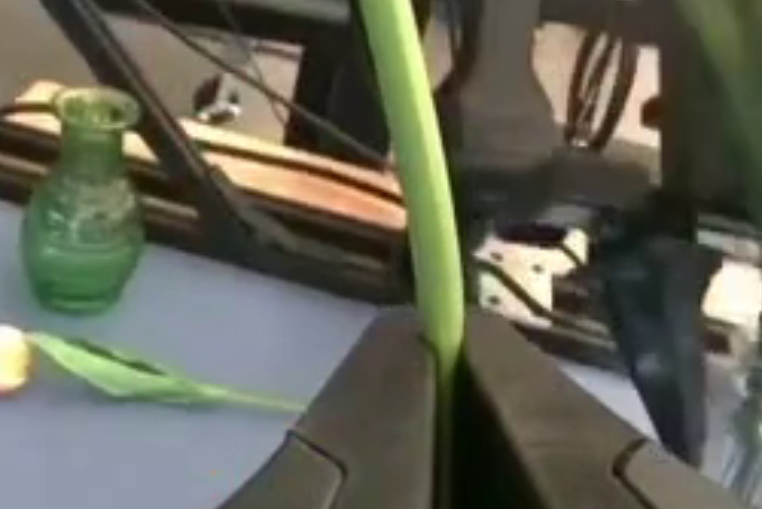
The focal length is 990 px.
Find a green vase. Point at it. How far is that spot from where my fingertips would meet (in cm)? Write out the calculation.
Where the fingertips would meet: pixel (440, 355), depth ≈ 10.9 cm
Green vase: pixel (83, 211), depth ≈ 57.3 cm
Ahead = object depth - fingertip depth = 57.3 - 10.9 = 46.4 cm
Right of the fingertips ≈ -16.3 cm
Down from the fingertips ≈ -0.4 cm
Distance = √(ahead² + right² + down²) = √(46.4² + (-16.3)² + (-0.4)²) = 49.2 cm
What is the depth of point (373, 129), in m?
1.00
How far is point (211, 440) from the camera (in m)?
0.54
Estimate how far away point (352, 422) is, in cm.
7.6
